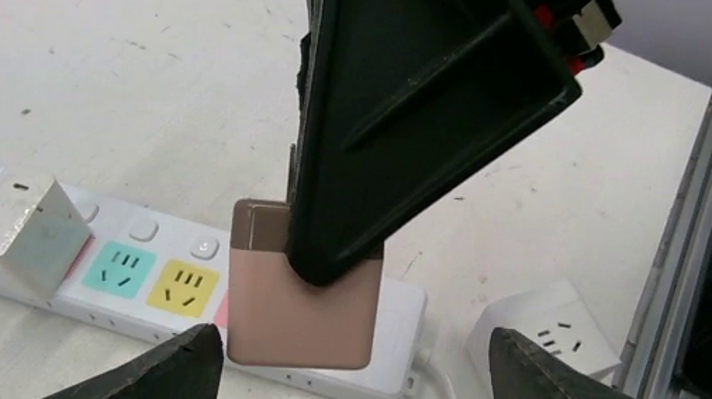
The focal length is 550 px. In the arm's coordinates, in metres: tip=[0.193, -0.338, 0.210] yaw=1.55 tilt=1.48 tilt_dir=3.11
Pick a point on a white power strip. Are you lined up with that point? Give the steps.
White power strip: pixel (141, 250)
Going straight down, the gripper lands at: (353, 342)
Error right in the picture: about -0.125 m
Error up in the picture: about 0.135 m
Picture right, in the arm's axes = (cos(yaw), sin(yaw)) = (cos(1.55), sin(1.55)) = (0.021, 1.000)
Picture up, in the arm's axes = (-sin(yaw), cos(yaw)) = (-1.000, 0.021)
Move = error right * picture right + error up * picture up = -0.125 * (0.021, 1.000) + 0.135 * (-1.000, 0.021) = (-0.138, -0.122) m
New position = tip + move = (0.193, -0.338) + (-0.138, -0.122) = (0.055, -0.460) m
Distance to move = sqrt((-0.138)^2 + (-0.122)^2) = 0.184 m
Lined up (within 0.02 m)? 0.184 >= 0.02, so no
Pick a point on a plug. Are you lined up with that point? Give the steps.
Plug: pixel (26, 233)
Going straight down, the gripper lands at: (353, 342)
Error right in the picture: about -0.165 m
Error up in the picture: about 0.107 m
Picture right, in the arm's axes = (cos(yaw), sin(yaw)) = (cos(1.55), sin(1.55)) = (0.021, 1.000)
Picture up, in the arm's axes = (-sin(yaw), cos(yaw)) = (-1.000, 0.021)
Move = error right * picture right + error up * picture up = -0.165 * (0.021, 1.000) + 0.107 * (-1.000, 0.021) = (-0.110, -0.163) m
New position = tip + move = (0.193, -0.338) + (-0.110, -0.163) = (0.083, -0.501) m
Distance to move = sqrt((-0.110)^2 + (-0.163)^2) = 0.197 m
Lined up (within 0.02 m)? 0.197 >= 0.02, so no
